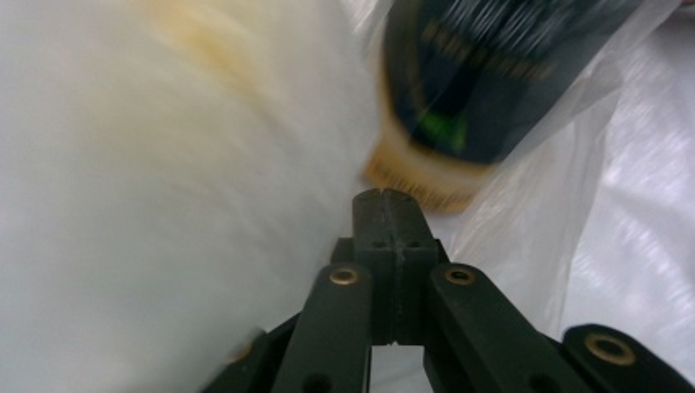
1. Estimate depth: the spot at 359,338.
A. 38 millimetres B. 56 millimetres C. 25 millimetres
B. 56 millimetres
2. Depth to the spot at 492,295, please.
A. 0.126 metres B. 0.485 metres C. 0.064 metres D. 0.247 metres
C. 0.064 metres
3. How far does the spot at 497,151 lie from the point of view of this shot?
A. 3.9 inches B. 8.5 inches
A. 3.9 inches
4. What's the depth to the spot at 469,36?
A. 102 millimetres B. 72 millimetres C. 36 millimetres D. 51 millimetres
B. 72 millimetres
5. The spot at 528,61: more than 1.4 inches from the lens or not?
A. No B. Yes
B. Yes
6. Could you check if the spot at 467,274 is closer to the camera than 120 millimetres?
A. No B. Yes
B. Yes
